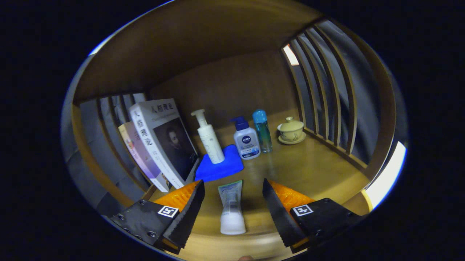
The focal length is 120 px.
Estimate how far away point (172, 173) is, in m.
0.237
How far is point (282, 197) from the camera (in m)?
0.093
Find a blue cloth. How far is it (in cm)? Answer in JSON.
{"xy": [210, 171], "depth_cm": 28.2}
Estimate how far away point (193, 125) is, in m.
0.400
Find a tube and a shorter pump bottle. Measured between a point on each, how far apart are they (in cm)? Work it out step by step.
Tube: at (228, 198), depth ≈ 18.8 cm
Shorter pump bottle: at (246, 139), depth ≈ 30.1 cm
Difference in the image plane ≈ 12.7 cm
Depth difference = 30.1 - 18.8 = 11.3 cm
Total distance = √(difference in the image plane² + depth difference²) = √(12.7² + 11.3²) = 17.0 cm
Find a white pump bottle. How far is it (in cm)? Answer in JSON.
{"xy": [205, 131], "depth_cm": 30.7}
